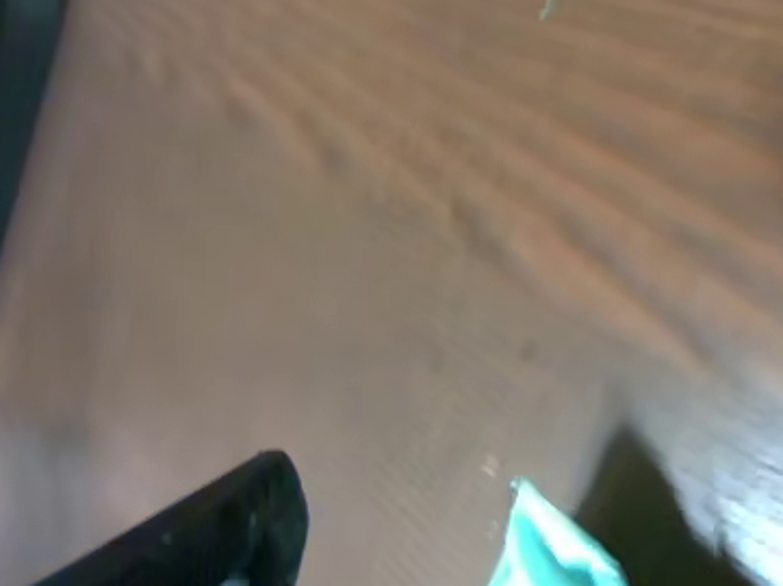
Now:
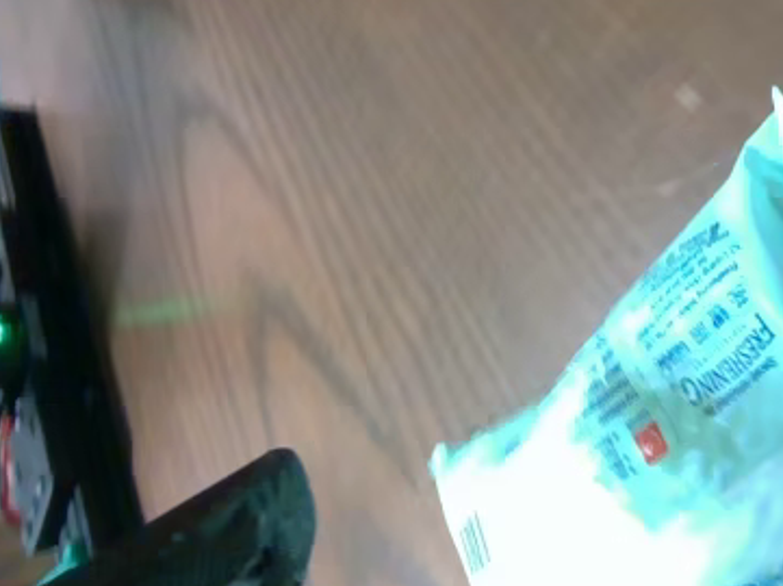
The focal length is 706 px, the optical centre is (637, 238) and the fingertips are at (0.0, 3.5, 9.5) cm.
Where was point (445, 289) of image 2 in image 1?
out of view
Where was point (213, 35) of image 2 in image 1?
[128, 464]
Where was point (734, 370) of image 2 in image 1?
out of view
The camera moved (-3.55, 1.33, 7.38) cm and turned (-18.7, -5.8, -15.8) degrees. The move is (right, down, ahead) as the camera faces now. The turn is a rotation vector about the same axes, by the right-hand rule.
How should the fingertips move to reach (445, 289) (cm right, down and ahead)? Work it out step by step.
Match in image 1: out of view, so can't triangulate
Estimated depth ~ 17.3 cm
Right of the camera = (x - centre x) * depth / focal length = (445 - 637) * 17.3 / 706 = -4.7 cm
Down from the camera = (y - centre y) * depth / focal length = (289 - 238) * 17.3 / 706 = 1.2 cm
From the fingertips = (right, down, depth) - fingertips = (-4.7, 1.2, 17.3) - (0.0, 3.5, 9.5) = (-4.7, -2.3, 7.8) cm
Between the fingers? no
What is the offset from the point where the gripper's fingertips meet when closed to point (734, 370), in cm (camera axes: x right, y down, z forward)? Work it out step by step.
Match in image 1: out of view, so can't triangulate
Estimated depth ~ 9.5 cm
Right of the camera = (x - centre x) * depth / focal length = (734 - 637) * 9.5 / 706 = 1.3 cm
Down from the camera = (y - centre y) * depth / focal length = (370 - 238) * 9.5 / 706 = 1.8 cm
From the fingertips = (right, down, depth) - fingertips = (1.3, 1.8, 9.5) - (0.0, 3.5, 9.5) = (1.3, -1.7, 0.0) cm
Between the fingers? maybe
